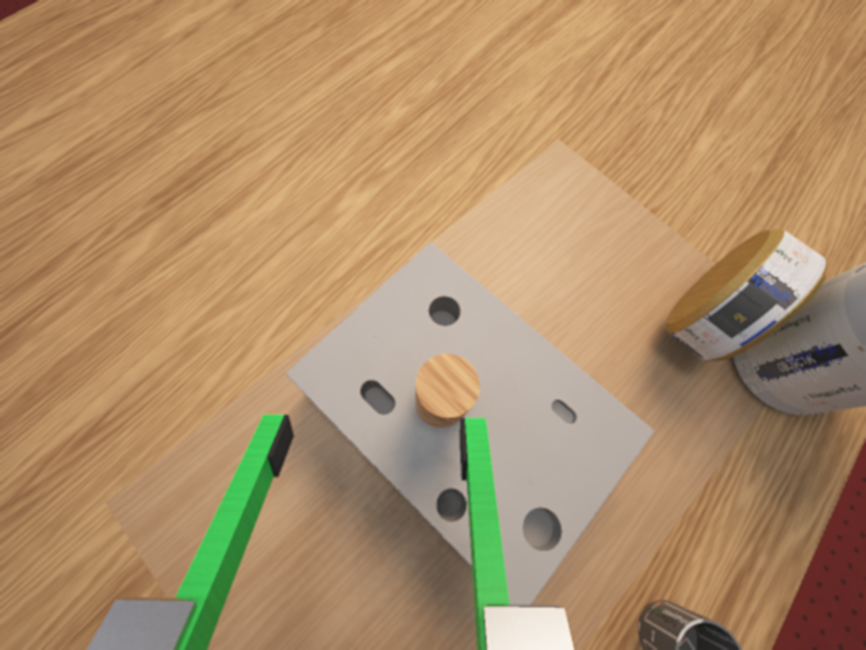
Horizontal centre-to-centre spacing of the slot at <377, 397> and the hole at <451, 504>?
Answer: Around 0.065 m
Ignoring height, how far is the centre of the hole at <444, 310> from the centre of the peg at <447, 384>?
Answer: Around 0.052 m
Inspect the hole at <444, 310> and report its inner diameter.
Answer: Around 0.019 m
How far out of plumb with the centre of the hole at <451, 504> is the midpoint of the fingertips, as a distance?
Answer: Around 0.044 m
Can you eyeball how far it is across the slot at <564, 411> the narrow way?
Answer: Around 0.008 m
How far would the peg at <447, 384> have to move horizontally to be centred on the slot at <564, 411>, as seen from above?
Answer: Around 0.066 m
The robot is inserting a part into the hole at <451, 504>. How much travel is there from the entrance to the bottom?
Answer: Around 0.025 m
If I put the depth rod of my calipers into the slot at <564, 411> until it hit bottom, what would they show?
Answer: Around 0.005 m
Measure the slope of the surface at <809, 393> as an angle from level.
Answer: Around 90°
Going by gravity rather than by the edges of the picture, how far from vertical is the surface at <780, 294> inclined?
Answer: Around 65°
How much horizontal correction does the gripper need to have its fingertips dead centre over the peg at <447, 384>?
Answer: Around 0.035 m
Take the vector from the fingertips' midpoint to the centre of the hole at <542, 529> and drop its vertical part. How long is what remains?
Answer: Around 0.086 m
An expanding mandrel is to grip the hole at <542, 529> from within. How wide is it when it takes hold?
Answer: Around 0.019 m
